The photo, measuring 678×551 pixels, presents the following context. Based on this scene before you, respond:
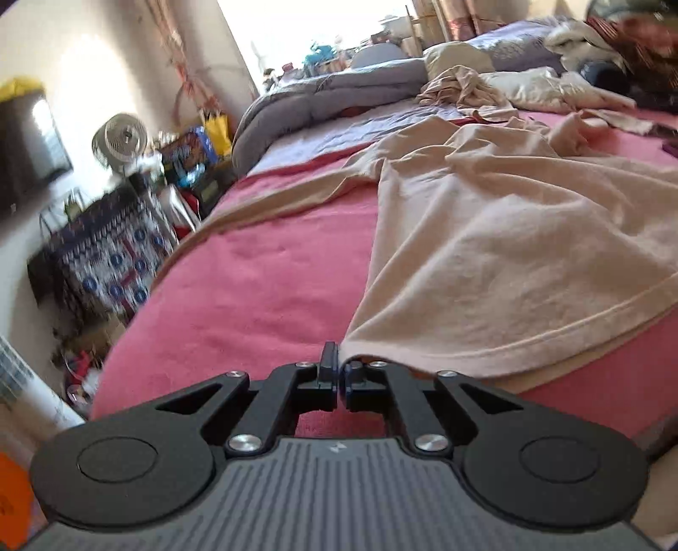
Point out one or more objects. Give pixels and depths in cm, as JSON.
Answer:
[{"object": "large beige garment", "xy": [508, 254], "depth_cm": 16.9}, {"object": "grey duvet", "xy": [330, 93], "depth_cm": 96.5}, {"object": "patterned stand", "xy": [106, 254], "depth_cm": 103.0}, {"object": "pink bed cover", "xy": [263, 296], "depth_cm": 25.1}]

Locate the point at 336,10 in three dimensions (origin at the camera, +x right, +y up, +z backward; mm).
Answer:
(-33, 2541, -2227)

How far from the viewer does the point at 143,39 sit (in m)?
1.630

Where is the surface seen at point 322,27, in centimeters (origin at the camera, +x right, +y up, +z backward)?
(-17.3, 240.6, -235.7)

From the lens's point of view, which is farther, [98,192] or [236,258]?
[98,192]

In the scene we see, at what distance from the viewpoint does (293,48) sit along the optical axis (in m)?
2.479

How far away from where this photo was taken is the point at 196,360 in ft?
0.670

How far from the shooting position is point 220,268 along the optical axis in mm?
307

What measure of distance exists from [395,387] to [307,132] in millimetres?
1019

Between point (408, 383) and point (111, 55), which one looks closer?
point (408, 383)

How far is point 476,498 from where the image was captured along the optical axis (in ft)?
0.136

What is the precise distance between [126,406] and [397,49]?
2.040m

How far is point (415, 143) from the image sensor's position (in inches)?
15.12

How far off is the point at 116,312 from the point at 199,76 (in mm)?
2003

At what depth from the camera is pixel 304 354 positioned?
0.623ft

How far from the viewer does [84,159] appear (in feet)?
3.902

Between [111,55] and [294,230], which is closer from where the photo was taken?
[294,230]

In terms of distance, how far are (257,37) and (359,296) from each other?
10.794 feet
